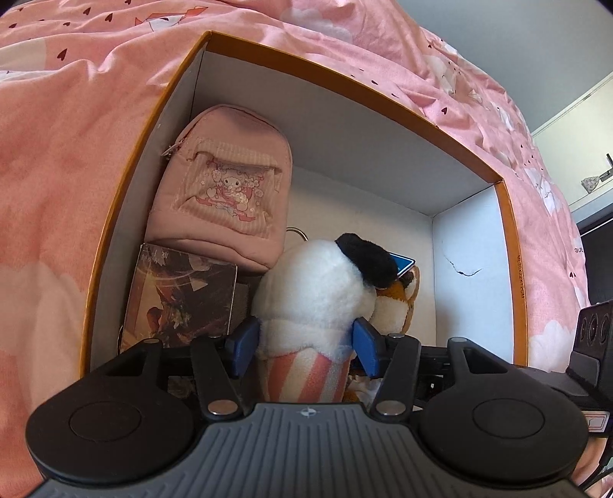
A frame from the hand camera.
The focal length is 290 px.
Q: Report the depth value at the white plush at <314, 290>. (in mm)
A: approx. 137 mm
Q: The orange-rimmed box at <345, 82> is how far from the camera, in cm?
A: approx. 16.7 cm
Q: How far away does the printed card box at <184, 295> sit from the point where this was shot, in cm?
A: approx. 13.6 cm
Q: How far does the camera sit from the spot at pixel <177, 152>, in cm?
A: approx. 15.2 cm
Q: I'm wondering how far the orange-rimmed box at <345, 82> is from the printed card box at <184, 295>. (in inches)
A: approx. 6.6 in
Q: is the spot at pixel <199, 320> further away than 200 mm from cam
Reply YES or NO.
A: NO
